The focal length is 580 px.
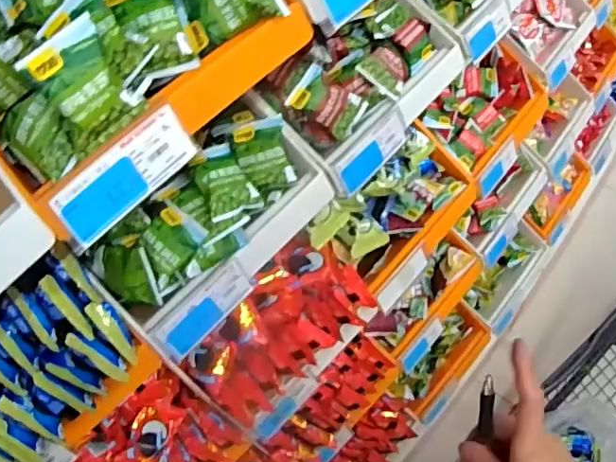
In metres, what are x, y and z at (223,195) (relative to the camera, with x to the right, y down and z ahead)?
(-0.071, -0.030, 0.488)

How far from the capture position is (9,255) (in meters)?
0.295

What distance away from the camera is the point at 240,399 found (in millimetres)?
601

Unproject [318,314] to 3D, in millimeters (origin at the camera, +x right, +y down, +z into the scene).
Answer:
(11, 92, 639)

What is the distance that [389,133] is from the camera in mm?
556

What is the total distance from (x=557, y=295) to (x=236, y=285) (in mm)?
1387

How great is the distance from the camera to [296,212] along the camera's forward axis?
520 millimetres

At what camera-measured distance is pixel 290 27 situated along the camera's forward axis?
1.186 ft

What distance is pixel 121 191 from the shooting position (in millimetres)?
328

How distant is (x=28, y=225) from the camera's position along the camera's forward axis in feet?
0.976

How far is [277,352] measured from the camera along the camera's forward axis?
24.25 inches

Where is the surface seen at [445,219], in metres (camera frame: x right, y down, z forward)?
(0.178, -0.013, 0.747)

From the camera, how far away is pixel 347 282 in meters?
0.646
